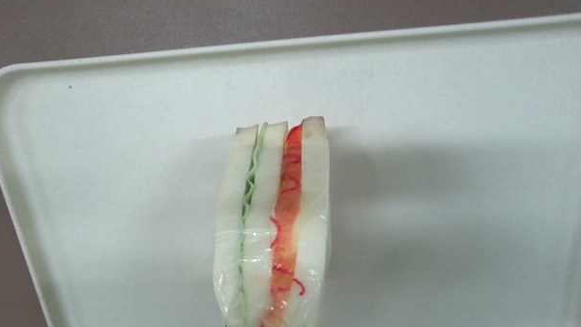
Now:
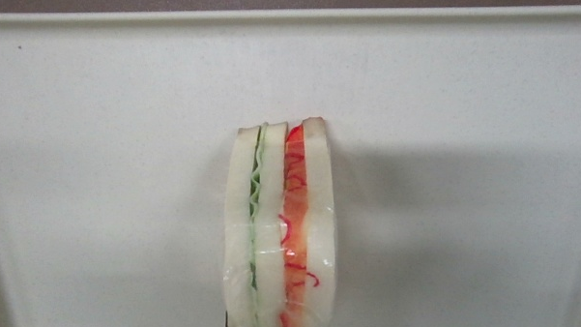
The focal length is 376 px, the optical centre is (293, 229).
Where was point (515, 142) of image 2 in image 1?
[507, 135]
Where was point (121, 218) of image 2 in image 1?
[162, 228]
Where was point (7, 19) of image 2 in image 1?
[60, 65]
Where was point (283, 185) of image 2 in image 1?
moved
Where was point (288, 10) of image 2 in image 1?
[301, 37]
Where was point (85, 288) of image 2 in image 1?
[132, 294]
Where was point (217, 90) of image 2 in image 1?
[243, 110]
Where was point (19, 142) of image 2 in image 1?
[71, 169]
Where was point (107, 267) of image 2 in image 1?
[152, 274]
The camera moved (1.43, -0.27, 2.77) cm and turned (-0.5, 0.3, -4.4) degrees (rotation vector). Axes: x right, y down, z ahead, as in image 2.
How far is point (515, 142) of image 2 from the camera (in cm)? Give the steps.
In image 1: (507, 135)
Lens distortion: small
Corrected for the turn = (507, 135) rotated by (0.5, -0.3, 4.4) degrees = (512, 148)
Parallax in y = 148 - 142 = 6 px, too small to triangulate
Depth by eye ≈ 19.5 cm
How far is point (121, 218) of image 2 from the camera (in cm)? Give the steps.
In image 1: (162, 228)
Lens distortion: small
Corrected for the turn = (162, 228) rotated by (0.5, -0.3, 4.4) degrees = (160, 215)
Parallax in x = 160 - 121 = 39 px
Pixels from centre = 160 - 293 = -133 px
Depth = (focal length · move right - pixels from centre · move ahead) / parallax = (376 · 1.43 - (-133) · 2.77) / 39 = (537.68 - (-368.41)) / 39 = 906.09 / 39 = 23.2 cm
